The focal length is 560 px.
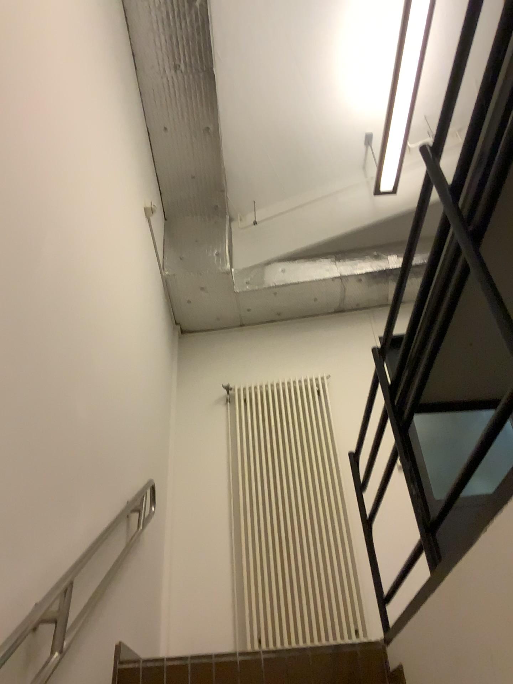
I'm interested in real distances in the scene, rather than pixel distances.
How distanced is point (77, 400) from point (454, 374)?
4.78ft

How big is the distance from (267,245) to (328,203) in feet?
2.13

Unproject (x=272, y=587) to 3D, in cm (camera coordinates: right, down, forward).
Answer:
(11, 163, 365)

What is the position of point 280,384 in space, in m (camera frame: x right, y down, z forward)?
(0.21, 0.40, 4.61)

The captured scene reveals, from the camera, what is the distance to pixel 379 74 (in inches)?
174

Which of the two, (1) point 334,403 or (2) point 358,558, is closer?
(2) point 358,558

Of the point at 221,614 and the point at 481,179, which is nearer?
the point at 481,179

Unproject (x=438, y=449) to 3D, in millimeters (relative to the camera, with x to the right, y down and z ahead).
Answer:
(1412, 878, 4363)

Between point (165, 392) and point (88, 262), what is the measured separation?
2.45 metres

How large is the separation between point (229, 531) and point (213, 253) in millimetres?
2181

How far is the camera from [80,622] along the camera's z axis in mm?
2016

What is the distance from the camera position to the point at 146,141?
4.16 m

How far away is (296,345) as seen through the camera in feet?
16.0

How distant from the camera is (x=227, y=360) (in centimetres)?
488

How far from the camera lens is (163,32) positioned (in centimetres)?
370

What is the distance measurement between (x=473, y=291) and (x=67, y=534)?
159 centimetres

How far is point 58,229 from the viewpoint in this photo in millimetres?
2053

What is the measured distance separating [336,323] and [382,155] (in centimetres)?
150

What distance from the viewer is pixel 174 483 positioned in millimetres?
4293

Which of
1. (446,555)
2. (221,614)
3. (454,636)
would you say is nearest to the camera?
(454,636)

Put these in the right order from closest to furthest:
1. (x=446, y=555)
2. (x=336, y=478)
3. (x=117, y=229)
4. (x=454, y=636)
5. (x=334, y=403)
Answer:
(x=454, y=636) → (x=446, y=555) → (x=117, y=229) → (x=336, y=478) → (x=334, y=403)

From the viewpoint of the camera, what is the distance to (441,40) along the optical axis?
4164 millimetres

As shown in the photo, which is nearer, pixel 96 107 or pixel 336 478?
pixel 96 107
